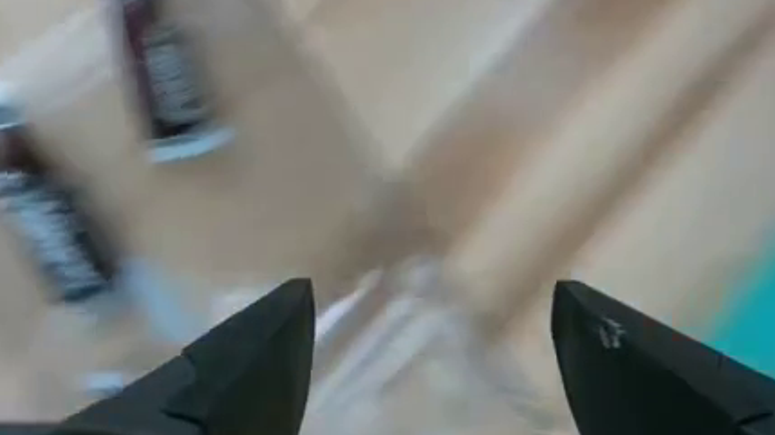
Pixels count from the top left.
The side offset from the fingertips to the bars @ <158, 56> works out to 9.8 centimeters to the left.
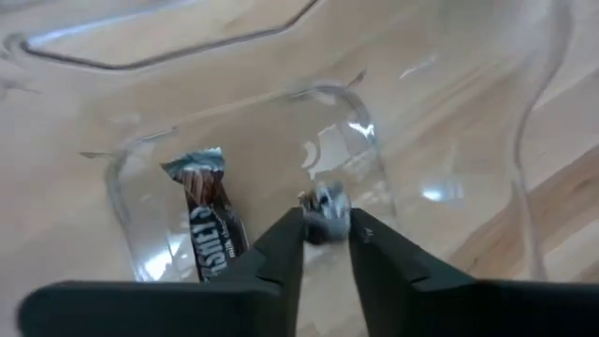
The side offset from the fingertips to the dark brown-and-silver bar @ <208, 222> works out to 5.5 centimeters to the left.
